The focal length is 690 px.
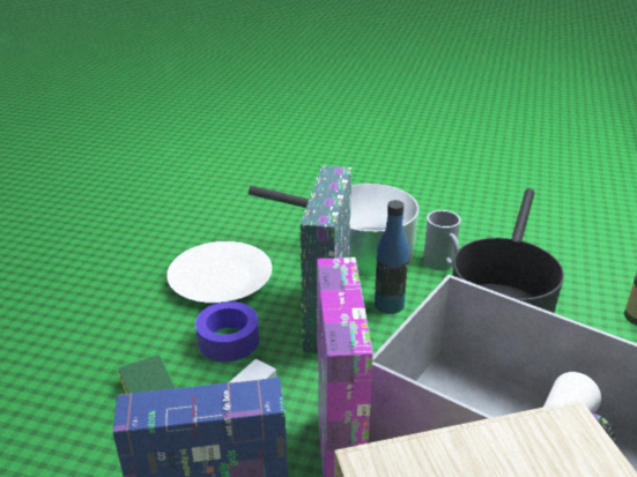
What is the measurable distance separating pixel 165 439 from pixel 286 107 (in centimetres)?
162.0

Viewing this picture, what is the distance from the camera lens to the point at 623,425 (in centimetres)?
109.7

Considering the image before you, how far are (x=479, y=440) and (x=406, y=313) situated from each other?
61.2 cm

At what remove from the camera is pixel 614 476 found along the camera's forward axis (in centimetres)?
70.6

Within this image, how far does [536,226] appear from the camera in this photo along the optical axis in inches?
63.71

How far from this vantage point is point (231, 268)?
1.476m

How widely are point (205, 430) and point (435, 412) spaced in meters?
0.358

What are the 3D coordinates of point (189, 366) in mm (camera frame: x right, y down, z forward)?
(-231, 228, 1230)

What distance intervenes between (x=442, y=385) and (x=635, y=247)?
2.138 ft

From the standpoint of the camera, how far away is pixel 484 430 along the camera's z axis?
2.485 ft

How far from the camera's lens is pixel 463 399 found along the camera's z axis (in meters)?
1.158

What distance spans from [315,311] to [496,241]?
0.414 metres

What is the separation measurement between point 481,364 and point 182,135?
1.210m

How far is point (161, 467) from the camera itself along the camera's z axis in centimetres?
76.5

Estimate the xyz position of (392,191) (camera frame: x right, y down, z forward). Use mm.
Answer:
(165, -106, 1547)

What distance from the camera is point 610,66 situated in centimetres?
254.8

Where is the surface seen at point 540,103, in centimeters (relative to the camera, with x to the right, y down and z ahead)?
(72.1, -43.9, 225.3)

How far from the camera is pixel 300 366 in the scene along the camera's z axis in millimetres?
1229
